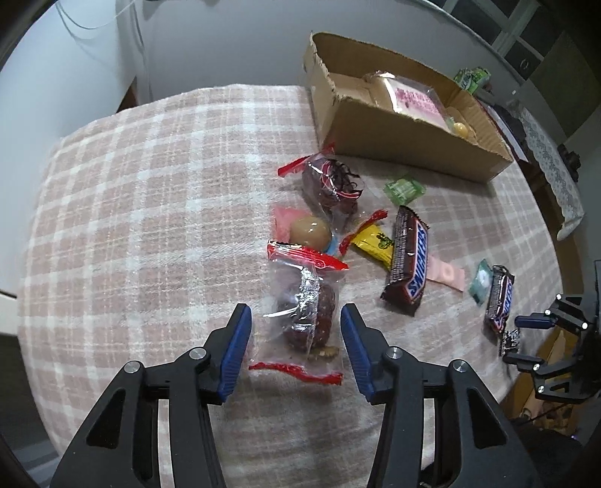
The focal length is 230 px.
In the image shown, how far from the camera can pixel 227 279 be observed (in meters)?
0.145

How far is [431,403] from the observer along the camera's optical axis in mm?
134

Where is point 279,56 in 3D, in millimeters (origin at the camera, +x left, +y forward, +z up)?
(48, 493, 555)

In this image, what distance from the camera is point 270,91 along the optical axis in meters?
0.214

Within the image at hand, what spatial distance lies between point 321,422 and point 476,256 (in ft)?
0.708

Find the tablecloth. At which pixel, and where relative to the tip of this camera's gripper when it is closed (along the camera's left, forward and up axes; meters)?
(132, 195), offset (0.135, 0.021, 0.080)

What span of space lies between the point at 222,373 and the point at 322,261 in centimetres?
9.1

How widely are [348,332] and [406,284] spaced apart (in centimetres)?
6.8

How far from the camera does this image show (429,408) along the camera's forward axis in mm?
132

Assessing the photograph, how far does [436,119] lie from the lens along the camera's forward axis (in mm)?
198

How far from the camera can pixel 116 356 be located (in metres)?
0.111

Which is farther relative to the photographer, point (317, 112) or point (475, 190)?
point (475, 190)

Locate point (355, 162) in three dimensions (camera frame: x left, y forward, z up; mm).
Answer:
(-54, 196, 80)

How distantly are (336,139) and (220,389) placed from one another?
0.186 metres

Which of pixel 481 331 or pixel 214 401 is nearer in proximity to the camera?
pixel 214 401

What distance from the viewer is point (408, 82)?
211mm

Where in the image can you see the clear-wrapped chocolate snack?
[306, 319]

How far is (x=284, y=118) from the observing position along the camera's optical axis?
202 millimetres

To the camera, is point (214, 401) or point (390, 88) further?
point (390, 88)
